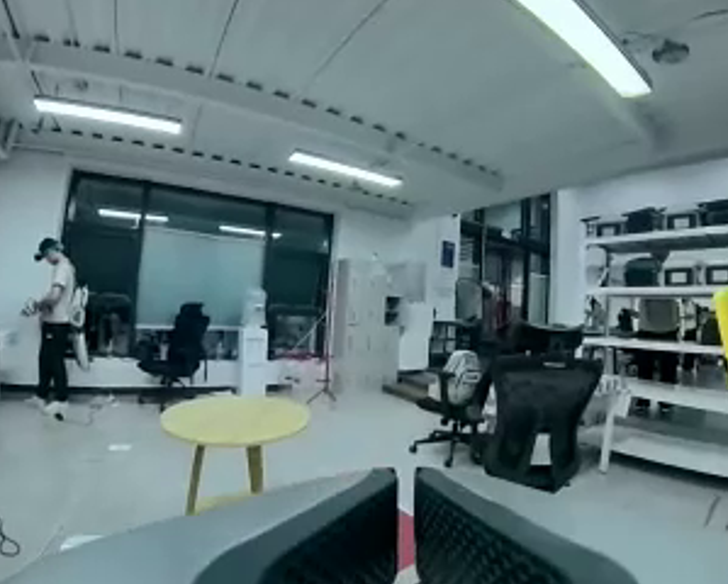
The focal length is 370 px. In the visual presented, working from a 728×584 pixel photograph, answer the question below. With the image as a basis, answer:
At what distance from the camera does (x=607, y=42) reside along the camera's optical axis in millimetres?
1365

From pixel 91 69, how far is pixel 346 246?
3.625m

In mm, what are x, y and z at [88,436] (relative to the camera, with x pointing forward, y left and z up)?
(2663, 2339, -1210)

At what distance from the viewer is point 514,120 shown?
290.0 cm

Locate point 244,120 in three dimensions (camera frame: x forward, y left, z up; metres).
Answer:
(3.405, 1.200, 1.688)

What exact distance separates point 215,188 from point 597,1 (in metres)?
4.387

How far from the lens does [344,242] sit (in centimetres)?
514.9

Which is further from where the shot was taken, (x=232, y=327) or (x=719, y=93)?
(x=232, y=327)

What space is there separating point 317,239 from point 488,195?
2.435 meters

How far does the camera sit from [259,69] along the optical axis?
8.315ft

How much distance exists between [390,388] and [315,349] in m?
1.186

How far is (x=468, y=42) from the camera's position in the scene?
2033 mm

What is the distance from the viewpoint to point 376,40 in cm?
214.0

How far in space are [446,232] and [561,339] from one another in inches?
173.61

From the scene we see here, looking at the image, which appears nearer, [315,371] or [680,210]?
[680,210]

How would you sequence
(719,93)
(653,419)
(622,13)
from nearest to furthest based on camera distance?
(622,13) → (719,93) → (653,419)

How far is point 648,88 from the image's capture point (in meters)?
1.615

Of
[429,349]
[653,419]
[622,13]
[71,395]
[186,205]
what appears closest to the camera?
[622,13]

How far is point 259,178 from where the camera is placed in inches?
185.77

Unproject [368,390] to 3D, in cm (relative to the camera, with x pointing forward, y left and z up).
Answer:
(500.1, -5.7, -136.6)

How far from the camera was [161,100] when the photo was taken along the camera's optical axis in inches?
117.24

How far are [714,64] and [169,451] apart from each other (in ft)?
16.024

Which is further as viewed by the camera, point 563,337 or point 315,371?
point 315,371
